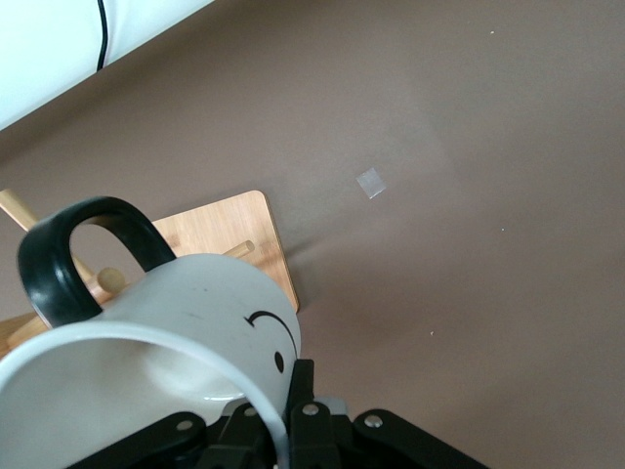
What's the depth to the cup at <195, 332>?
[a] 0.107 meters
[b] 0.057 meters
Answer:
[a] 0.107 meters
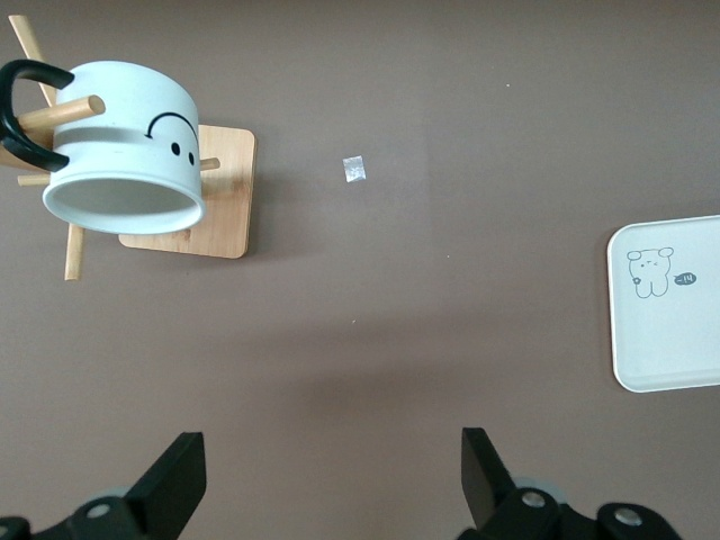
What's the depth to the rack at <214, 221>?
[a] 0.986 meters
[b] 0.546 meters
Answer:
[b] 0.546 meters
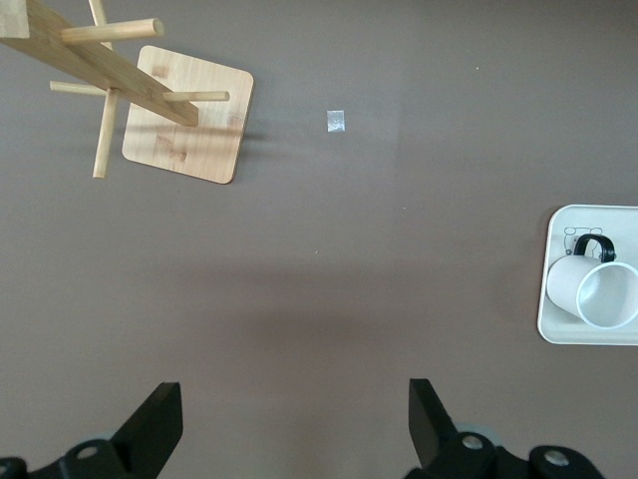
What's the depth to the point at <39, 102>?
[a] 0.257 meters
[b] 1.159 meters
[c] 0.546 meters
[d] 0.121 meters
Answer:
[c] 0.546 meters
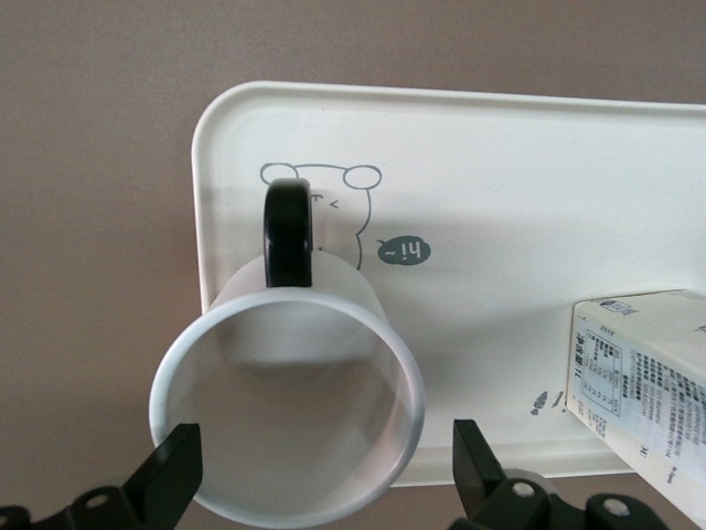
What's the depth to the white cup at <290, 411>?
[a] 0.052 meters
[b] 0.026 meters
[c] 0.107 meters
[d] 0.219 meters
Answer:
[d] 0.219 meters
